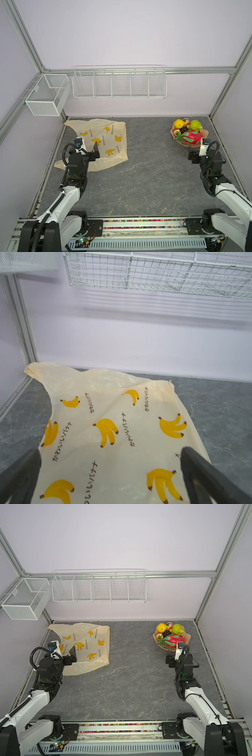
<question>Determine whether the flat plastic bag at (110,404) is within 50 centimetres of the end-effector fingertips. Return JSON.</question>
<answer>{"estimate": true}</answer>
